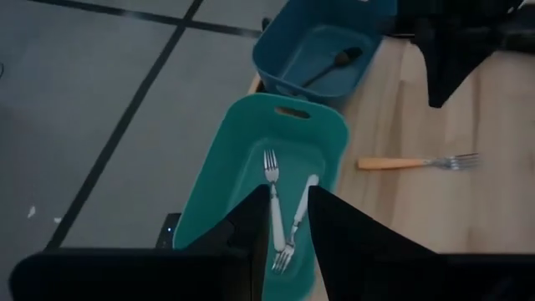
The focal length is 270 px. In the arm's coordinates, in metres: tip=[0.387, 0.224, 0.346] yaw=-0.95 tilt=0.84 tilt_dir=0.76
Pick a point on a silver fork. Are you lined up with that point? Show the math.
Silver fork: at (270, 159)
Where the gripper would land if lowered vertically: (309, 266)
Gap right in the picture: about -0.060 m
Gap up in the picture: about 0.186 m
Picture right, in the arm's axes = (cos(yaw), sin(yaw)) = (cos(-0.95), sin(-0.95)) = (0.582, -0.813)
Picture up, in the arm's axes = (-sin(yaw), cos(yaw)) = (0.813, 0.582)
Move = gap right * picture right + gap up * picture up = -0.060 * (0.582, -0.813) + 0.186 * (0.813, 0.582) = (0.116, 0.157) m
Goal = tip + move = (0.387, 0.224) + (0.116, 0.157) = (0.503, 0.381) m
Length of the move = sqrt(0.116^2 + 0.157^2) = 0.195 m
Lined up (within 0.02 m)? 0.195 >= 0.02, so no
